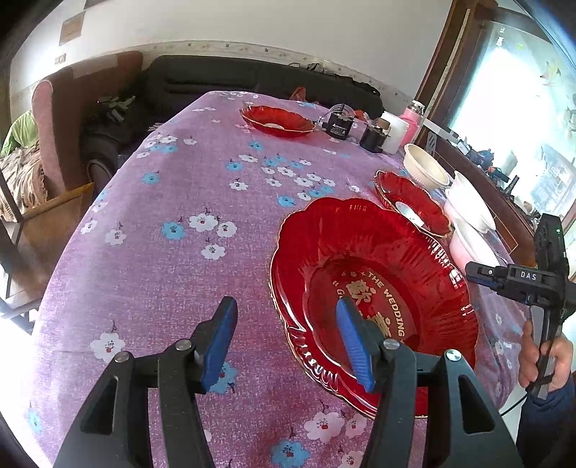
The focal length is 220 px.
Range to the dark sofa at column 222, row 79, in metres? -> 1.143
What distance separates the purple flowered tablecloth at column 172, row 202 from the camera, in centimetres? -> 20.5
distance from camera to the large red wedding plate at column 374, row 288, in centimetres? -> 20.5
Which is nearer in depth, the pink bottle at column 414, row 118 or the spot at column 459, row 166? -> pink bottle at column 414, row 118
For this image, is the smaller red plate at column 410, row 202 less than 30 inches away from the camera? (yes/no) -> Yes.
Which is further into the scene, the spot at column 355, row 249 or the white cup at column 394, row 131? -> white cup at column 394, row 131
